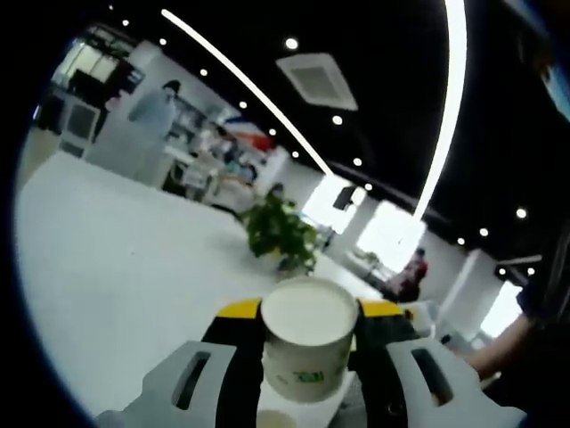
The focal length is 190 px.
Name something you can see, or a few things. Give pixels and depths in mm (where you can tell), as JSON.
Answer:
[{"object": "cup", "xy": [307, 343], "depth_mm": 75}, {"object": "table", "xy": [116, 267]}, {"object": "potted plant", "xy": [281, 234], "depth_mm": 722}]

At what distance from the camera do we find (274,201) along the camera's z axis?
0.829 m

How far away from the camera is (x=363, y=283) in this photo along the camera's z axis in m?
1.716

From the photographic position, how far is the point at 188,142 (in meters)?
3.838

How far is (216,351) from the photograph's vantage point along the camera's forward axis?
0.058 m

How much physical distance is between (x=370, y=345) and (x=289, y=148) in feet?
22.051

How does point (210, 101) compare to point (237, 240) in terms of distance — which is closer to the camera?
point (237, 240)

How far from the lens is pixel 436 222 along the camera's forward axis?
14.758ft

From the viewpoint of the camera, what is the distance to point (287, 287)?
0.342 feet

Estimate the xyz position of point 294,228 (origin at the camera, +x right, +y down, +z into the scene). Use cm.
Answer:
(-4.1, 3.6, 75.9)

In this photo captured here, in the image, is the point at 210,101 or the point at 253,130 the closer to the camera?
the point at 210,101

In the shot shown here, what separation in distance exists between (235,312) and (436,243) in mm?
5742

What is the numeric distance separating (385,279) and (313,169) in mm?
4457

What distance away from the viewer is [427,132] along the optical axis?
2150mm

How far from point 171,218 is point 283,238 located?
0.500m

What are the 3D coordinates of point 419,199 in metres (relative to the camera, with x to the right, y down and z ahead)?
(2.889, -0.516, 4.162)

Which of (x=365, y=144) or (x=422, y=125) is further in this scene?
(x=365, y=144)

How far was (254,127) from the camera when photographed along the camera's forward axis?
516.2 cm
